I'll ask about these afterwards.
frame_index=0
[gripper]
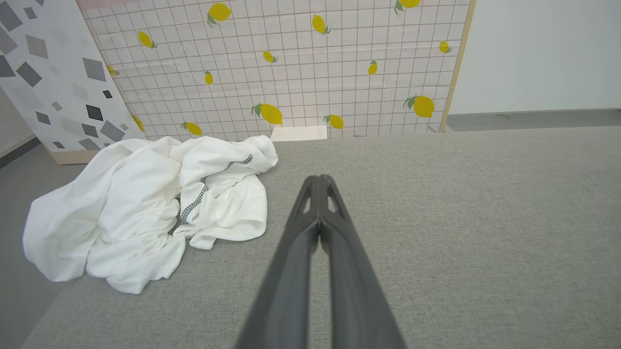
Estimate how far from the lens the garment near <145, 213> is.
26.0 cm
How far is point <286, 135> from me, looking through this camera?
91.8 cm
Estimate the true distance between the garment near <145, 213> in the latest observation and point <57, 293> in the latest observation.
14.7 cm
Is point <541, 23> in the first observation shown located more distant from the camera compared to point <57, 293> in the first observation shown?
Yes
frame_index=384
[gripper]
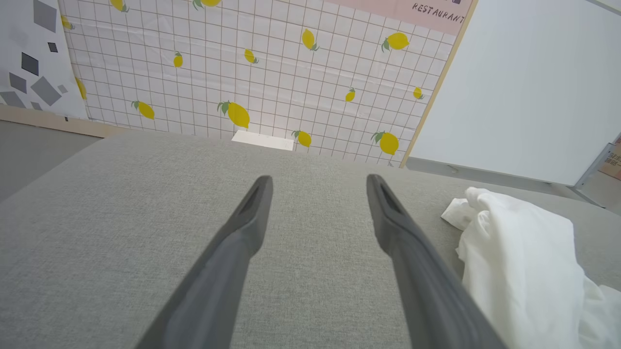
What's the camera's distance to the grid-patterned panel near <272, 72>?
79.3 cm
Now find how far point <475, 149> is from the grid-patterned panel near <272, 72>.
103.9 cm
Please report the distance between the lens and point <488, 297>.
19.9 cm
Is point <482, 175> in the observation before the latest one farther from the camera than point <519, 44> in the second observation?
No
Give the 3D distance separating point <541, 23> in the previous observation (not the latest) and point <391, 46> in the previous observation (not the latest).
64.3 cm
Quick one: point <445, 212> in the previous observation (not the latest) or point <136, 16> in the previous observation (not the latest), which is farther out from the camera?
Point <136, 16> in the previous observation (not the latest)
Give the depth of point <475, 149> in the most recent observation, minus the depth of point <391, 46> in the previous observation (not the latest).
37.5 cm
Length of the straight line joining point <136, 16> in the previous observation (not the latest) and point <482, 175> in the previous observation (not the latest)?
102.7 cm
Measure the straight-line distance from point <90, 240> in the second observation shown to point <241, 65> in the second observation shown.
70.7 cm
